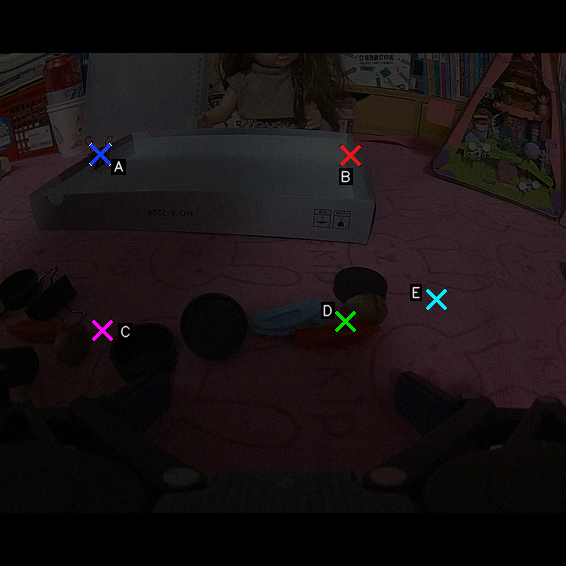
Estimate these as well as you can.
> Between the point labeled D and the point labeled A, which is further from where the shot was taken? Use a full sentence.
Of the pair the point labeled A and the point labeled D, the one farther out is the point labeled A.
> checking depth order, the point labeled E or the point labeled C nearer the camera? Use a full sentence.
Of the point labeled E and the point labeled C, the shallower in depth is the point labeled C.
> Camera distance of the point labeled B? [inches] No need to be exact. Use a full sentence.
The range from the camera to the point labeled B is 16 in.
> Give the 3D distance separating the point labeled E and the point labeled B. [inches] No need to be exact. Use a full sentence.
A straight line from the point labeled E to the point labeled B would be 10 in long.
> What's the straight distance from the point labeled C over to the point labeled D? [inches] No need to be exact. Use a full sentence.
As the crow flies, the point labeled C to the point labeled D is 5 in.
